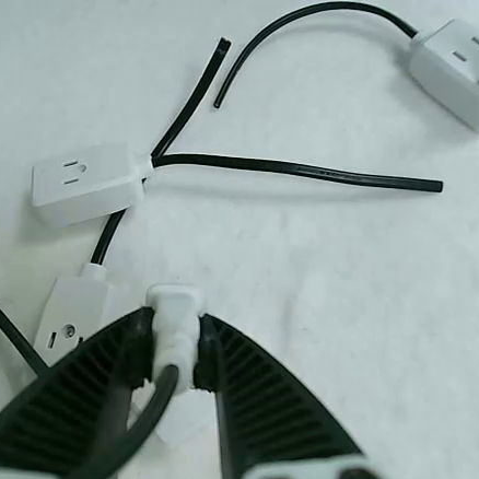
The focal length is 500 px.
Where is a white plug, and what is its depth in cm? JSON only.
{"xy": [465, 70], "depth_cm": 21.7}
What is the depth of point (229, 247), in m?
0.228
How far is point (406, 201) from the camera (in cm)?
22.2
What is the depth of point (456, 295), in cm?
20.5
